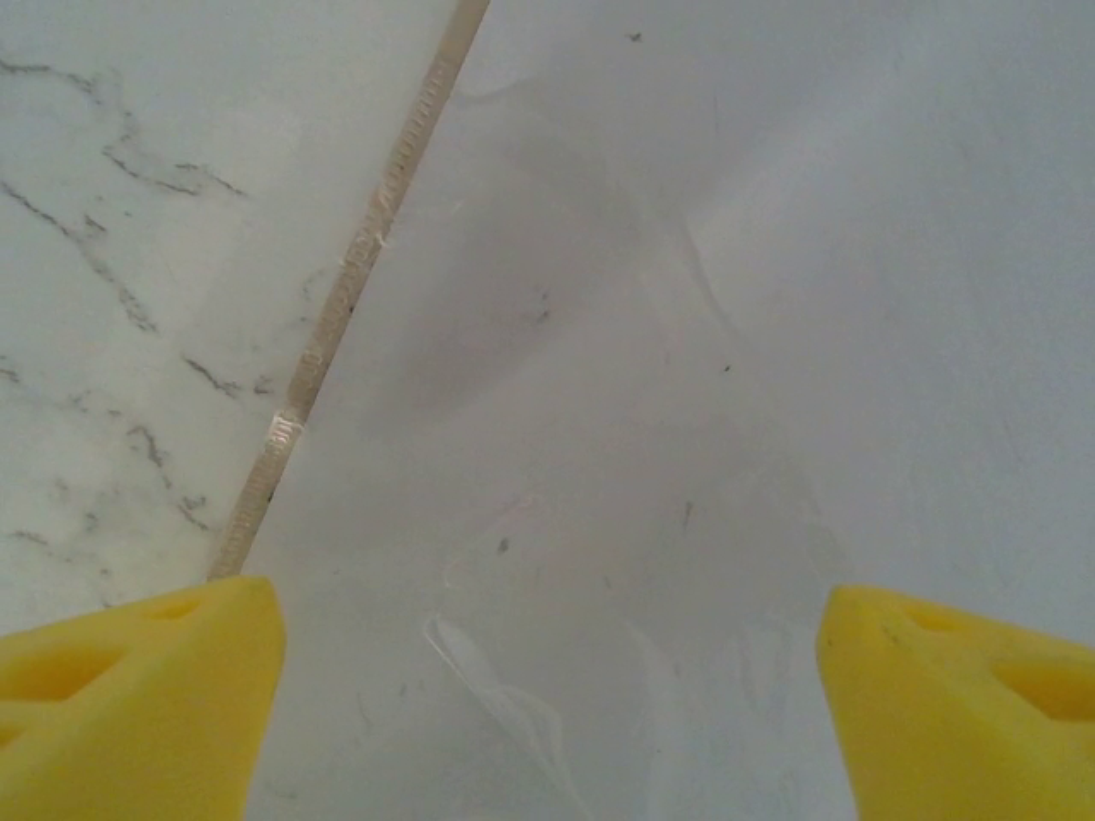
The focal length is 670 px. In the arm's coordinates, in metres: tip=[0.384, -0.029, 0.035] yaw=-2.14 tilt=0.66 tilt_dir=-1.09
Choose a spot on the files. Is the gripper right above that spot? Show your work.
Files: at (736, 342)
Spot straight below the gripper: (501, 580)
Error right in the image ≈ 0.049 m
Error up in the image ≈ 0.044 m
Image right, in the arm's axes = (cos(yaw), sin(yaw)) = (cos(-2.14), sin(-2.14)) = (-0.539, -0.842)
Image up, in the arm's axes = (-sin(yaw), cos(yaw)) = (0.842, -0.539)
Move = error right · image right + error up · image up = 0.049 · (-0.539, -0.842) + 0.044 · (0.842, -0.539) = (0.011, -0.065) m
Target = tip + move = (0.384, -0.029) + (0.011, -0.065) = (0.395, -0.094) m
Length of the move = √(0.011² + (-0.065)²) = 0.066 m
Lined up (within 0.02 m)? 0.066 ≥ 0.02, so no
